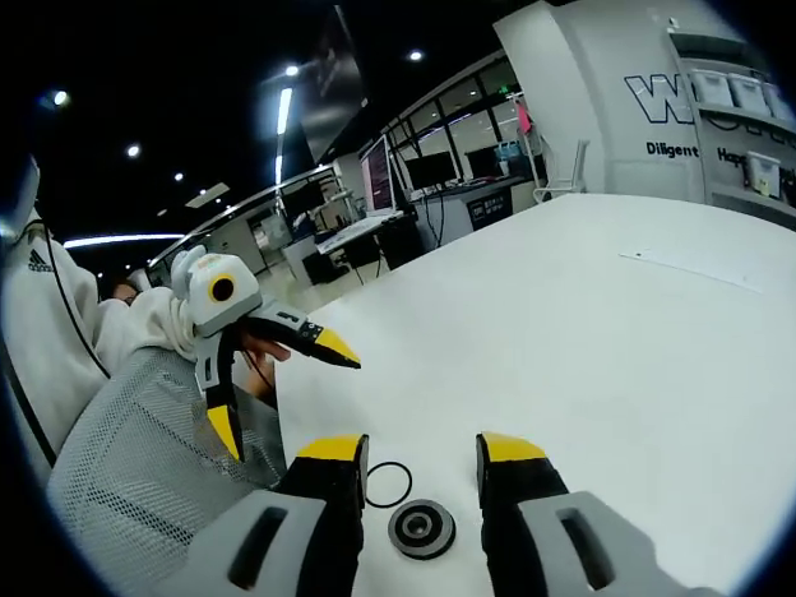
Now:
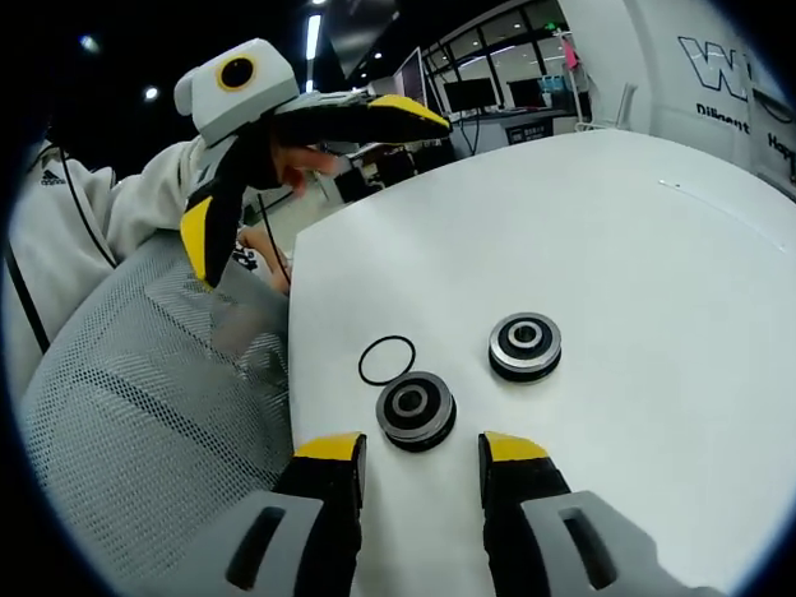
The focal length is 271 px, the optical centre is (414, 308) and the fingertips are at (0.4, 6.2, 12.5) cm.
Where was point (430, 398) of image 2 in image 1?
[434, 523]
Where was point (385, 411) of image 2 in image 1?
[396, 532]
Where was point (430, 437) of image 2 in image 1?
[436, 551]
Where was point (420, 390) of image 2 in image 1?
[425, 517]
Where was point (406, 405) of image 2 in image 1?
[414, 528]
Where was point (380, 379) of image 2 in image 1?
[384, 502]
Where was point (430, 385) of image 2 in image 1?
[433, 512]
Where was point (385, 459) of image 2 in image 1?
[398, 566]
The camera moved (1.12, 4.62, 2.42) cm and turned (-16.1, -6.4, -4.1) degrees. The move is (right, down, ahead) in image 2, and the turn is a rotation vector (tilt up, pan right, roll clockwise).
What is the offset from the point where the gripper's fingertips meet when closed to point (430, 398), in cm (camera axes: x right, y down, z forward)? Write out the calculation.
Same point in image 1: (434, 523)
Lens distortion: too large to triangulate
Depth ≈ 13.4 cm
Right of the camera ≈ 0.8 cm
Down from the camera ≈ 4.7 cm
Offset = (right, down, depth) − fingertips = (0.8, 4.7, 13.4) − (0.4, 6.2, 12.5) = (0.4, -1.5, 0.9) cm
Would closing now pinch that exact spot? maybe
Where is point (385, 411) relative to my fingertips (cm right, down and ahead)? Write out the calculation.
Same point in image 1: (396, 532)
Lens distortion: too large to triangulate
Depth ≈ 13.7 cm
Right of the camera ≈ -1.5 cm
Down from the camera ≈ 5.5 cm
Offset = (right, down, depth) − fingertips = (-1.5, 5.5, 13.7) − (0.4, 6.2, 12.5) = (-1.9, -0.7, 1.2) cm
Would closing now pinch that exact spot? maybe
